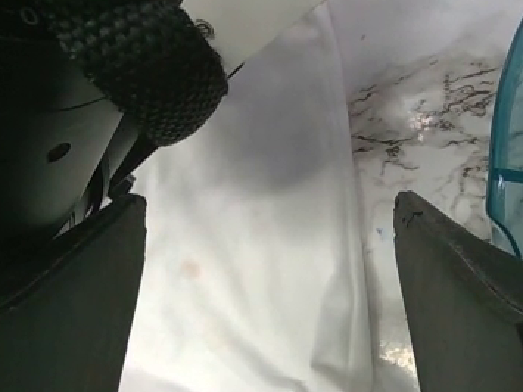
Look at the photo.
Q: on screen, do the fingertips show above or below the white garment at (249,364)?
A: above
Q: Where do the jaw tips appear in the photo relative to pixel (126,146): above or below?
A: below
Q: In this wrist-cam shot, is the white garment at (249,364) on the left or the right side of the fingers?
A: left
